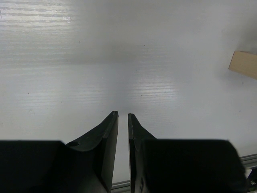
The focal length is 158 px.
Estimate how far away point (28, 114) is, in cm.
20.3
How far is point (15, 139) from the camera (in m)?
0.214
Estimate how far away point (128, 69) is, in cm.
21.0
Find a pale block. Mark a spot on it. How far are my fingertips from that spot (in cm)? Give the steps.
Where the fingertips would meet: at (122, 115), depth ≈ 14.9 cm
Pale block: at (245, 64), depth ≈ 22.4 cm
Ahead = object depth - fingertip depth = 22.4 - 14.9 = 7.5 cm
Right of the fingertips ≈ 17.3 cm
Down from the fingertips ≈ -6.5 cm
Distance = √(ahead² + right² + down²) = √(7.5² + 17.3² + (-6.5)²) = 19.9 cm
